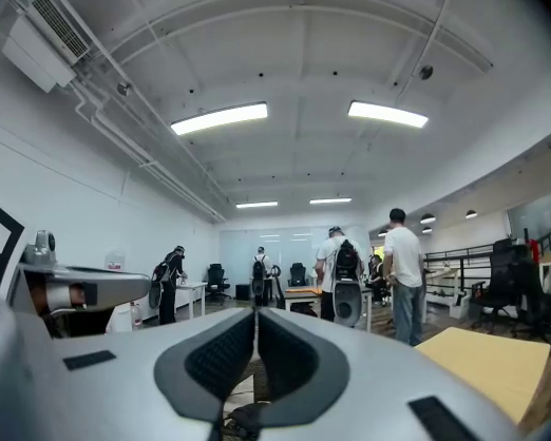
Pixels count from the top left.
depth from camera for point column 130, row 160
2092 millimeters.
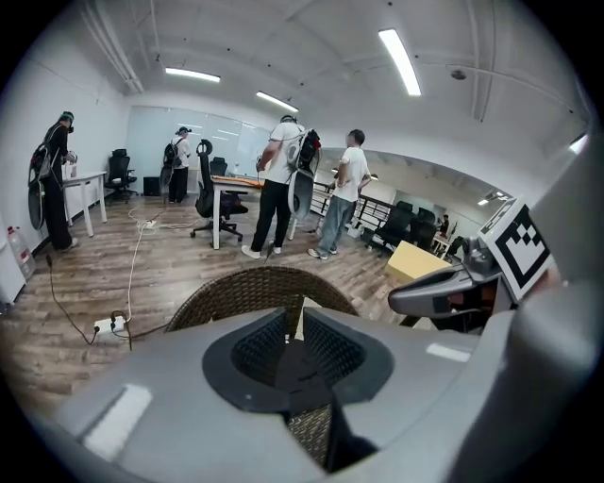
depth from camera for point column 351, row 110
3180 millimeters.
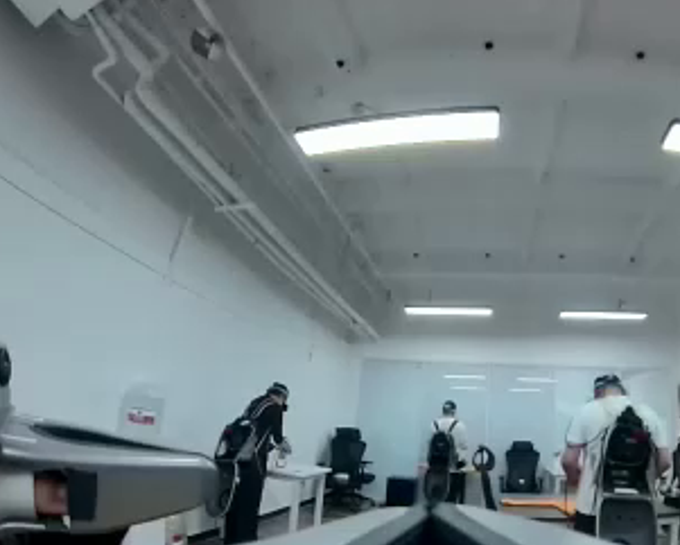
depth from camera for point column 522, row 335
4973 millimeters.
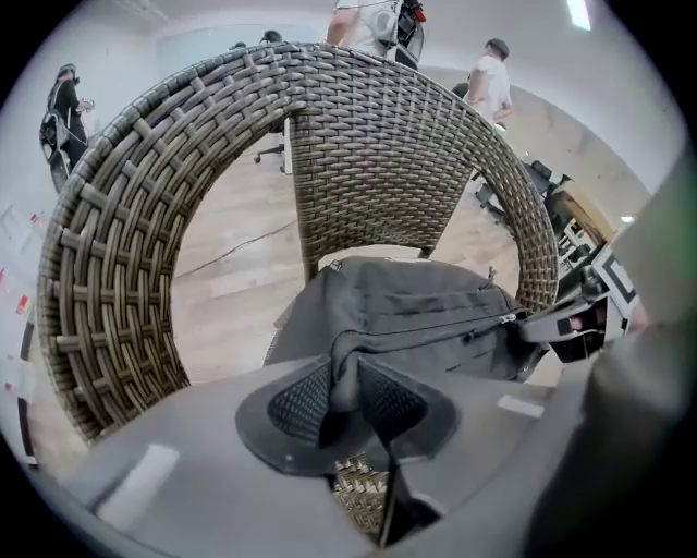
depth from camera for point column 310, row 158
149 millimeters.
